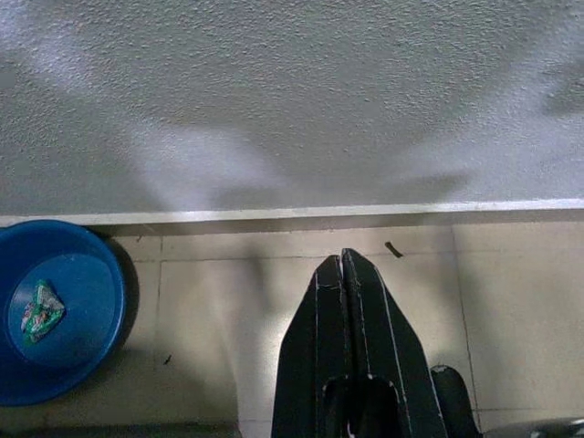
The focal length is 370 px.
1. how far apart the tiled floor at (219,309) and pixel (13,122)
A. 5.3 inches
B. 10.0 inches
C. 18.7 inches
C
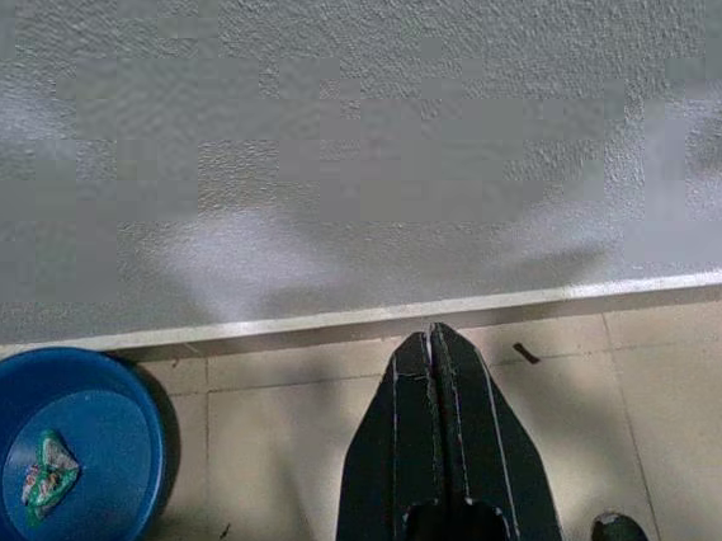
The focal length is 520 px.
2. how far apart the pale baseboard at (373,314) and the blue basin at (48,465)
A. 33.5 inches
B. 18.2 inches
B
